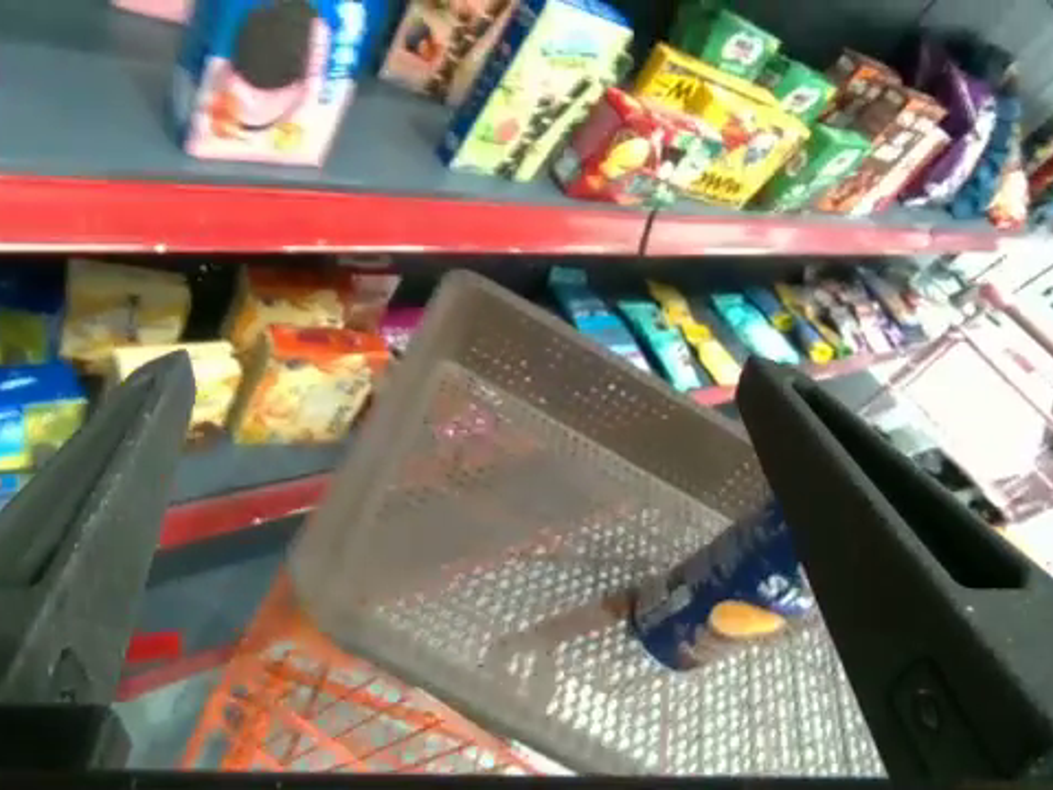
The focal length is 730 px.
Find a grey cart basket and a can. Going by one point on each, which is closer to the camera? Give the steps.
Grey cart basket: at (538, 479), depth ≈ 59.3 cm
Can: at (733, 595), depth ≈ 46.4 cm
Depths: 46.4 < 59.3
Closer to the camera: can
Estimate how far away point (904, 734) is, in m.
0.083
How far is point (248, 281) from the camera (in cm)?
75.2
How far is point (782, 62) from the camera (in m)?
0.813
